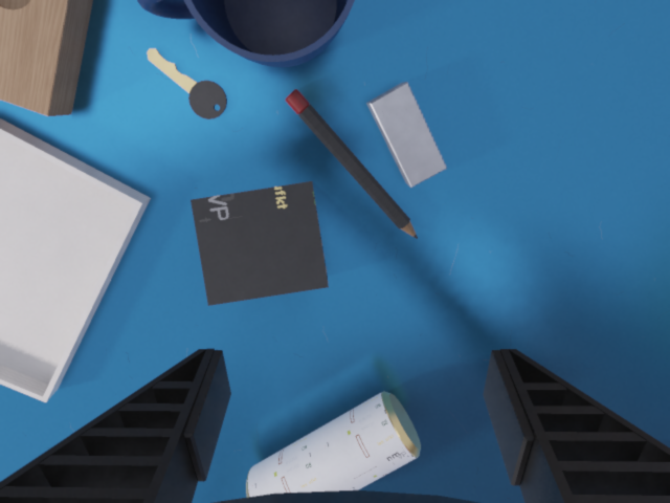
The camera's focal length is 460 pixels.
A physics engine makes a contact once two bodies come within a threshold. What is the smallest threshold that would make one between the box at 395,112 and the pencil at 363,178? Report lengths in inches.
0.5 in
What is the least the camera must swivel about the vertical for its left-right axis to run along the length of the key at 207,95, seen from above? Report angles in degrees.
50 deg
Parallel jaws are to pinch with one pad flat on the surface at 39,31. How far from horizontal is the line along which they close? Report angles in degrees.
90 deg
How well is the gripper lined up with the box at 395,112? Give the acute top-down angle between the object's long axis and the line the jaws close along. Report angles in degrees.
63 deg
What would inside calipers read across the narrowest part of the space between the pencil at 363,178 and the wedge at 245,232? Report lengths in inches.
0.9 in
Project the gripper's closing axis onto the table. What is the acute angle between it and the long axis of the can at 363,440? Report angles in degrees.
32 deg
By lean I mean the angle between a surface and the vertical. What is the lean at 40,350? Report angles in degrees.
90 deg
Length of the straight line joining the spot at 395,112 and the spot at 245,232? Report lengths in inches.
5.0 in
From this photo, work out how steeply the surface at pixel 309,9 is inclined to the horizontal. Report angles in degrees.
0 deg
